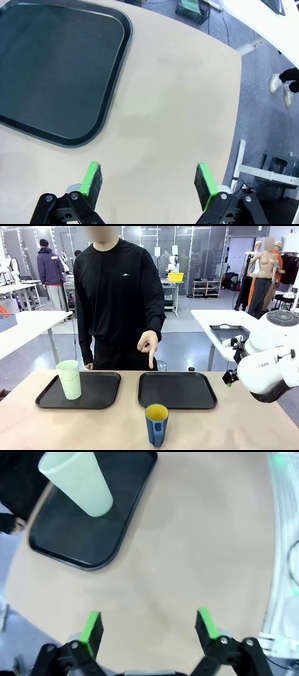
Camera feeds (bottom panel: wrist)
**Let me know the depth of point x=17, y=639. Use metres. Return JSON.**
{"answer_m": 1.233}

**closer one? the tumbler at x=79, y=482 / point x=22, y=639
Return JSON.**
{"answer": "tumbler at x=79, y=482"}

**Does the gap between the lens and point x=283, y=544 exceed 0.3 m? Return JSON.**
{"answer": true}

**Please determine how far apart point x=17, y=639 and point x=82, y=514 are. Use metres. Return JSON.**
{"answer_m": 1.732}

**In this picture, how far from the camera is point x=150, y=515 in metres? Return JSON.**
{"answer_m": 0.323}

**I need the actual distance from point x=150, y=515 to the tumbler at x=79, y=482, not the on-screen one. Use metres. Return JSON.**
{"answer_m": 0.151}

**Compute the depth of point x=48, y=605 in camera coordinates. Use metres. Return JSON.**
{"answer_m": 0.312}

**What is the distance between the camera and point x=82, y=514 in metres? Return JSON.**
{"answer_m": 0.346}

